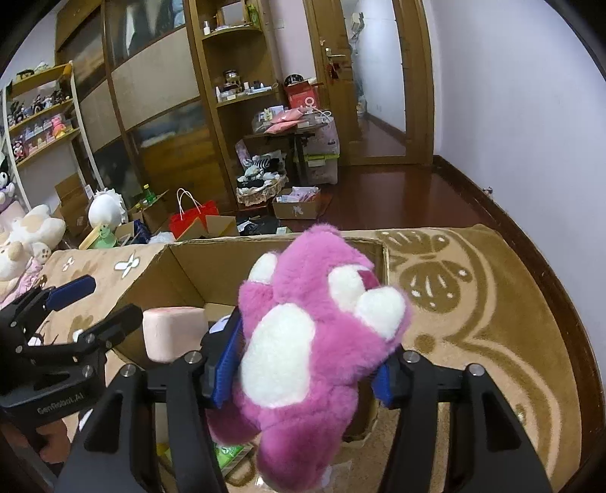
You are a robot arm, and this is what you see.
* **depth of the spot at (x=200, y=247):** 234 mm.
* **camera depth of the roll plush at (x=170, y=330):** 185 mm.
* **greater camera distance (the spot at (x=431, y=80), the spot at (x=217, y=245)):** The spot at (x=431, y=80).
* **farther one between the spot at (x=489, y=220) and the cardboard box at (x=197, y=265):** The spot at (x=489, y=220).
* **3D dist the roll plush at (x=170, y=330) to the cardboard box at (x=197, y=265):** 91 mm.
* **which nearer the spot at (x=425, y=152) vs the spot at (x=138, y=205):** The spot at (x=138, y=205).
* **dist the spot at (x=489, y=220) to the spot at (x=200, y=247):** 1474 mm.
